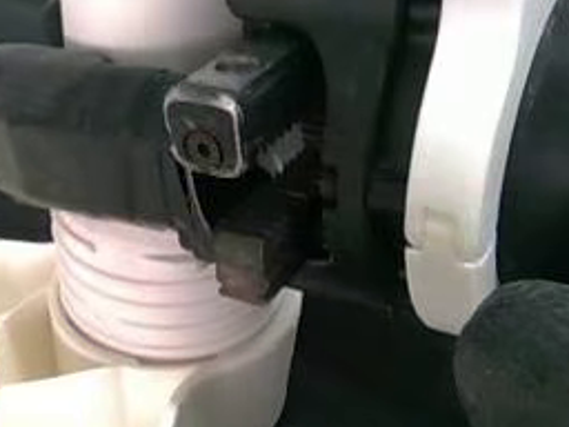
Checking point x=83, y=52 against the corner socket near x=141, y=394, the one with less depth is point x=83, y=52.
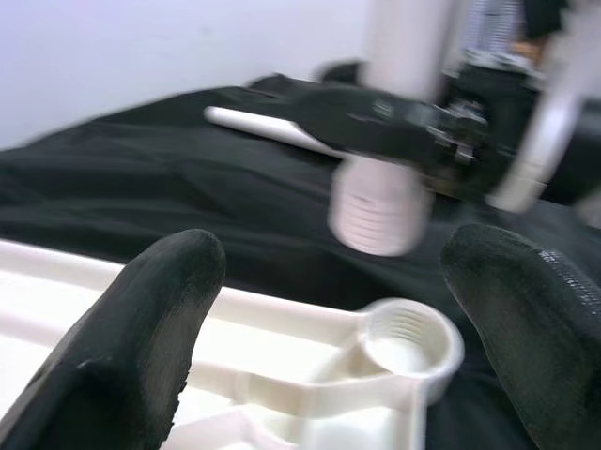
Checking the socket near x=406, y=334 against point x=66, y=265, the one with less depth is the socket near x=406, y=334.
